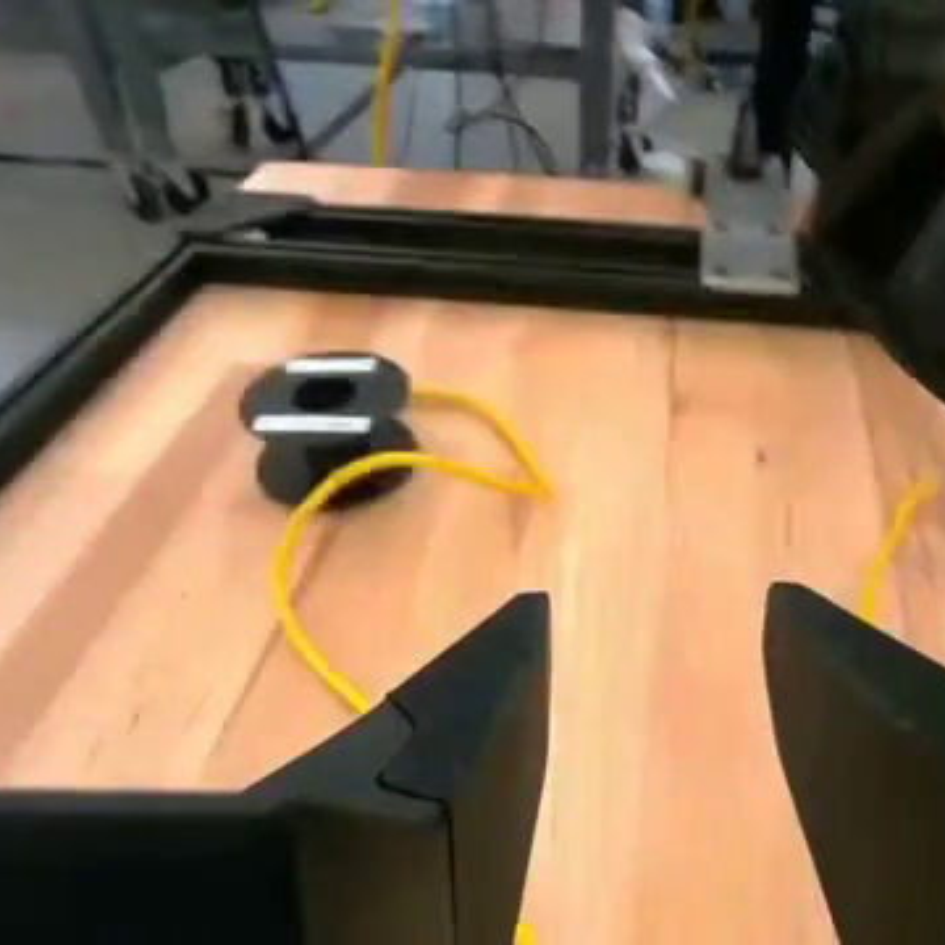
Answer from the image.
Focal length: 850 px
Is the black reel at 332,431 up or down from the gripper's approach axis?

down

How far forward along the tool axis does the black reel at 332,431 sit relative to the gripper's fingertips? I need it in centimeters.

21.4 centimeters

